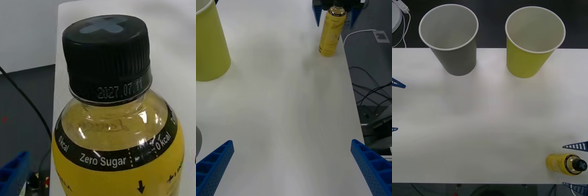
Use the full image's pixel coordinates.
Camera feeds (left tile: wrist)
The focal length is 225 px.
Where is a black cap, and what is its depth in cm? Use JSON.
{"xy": [107, 55], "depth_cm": 6.8}
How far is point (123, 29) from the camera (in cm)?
7.2
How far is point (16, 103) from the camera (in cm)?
164.7
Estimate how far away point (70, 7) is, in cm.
88.6
